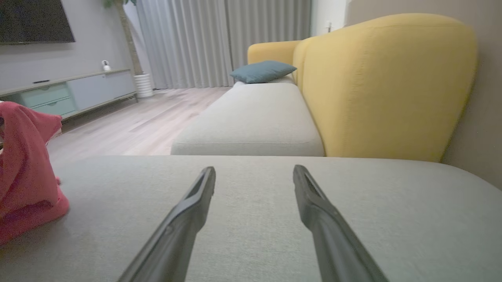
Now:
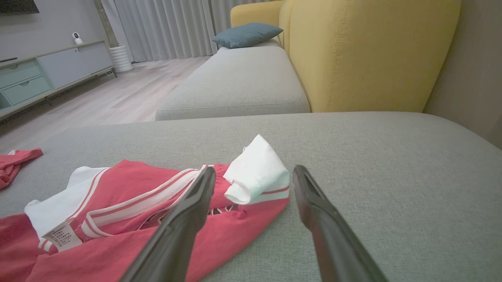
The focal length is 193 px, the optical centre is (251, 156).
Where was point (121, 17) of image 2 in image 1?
[148, 48]
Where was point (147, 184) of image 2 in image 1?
hidden
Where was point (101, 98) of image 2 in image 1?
[121, 121]
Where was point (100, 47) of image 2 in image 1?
[126, 75]
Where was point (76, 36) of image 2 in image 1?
[105, 63]
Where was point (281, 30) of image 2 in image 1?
[295, 68]
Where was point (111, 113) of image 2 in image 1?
[128, 137]
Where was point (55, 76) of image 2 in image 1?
[81, 99]
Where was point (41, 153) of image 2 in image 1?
[59, 183]
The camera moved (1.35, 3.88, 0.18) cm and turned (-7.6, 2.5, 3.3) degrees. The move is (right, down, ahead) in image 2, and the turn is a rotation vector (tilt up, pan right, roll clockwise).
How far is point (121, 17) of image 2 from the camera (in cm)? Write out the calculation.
Same point in image 1: (148, 48)
Lens distortion: too large to triangulate
Depth by eye ≈ 326.0 cm
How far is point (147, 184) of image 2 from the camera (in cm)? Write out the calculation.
Same point in image 1: hidden, so can't triangulate
Depth by eye ≈ 25.3 cm
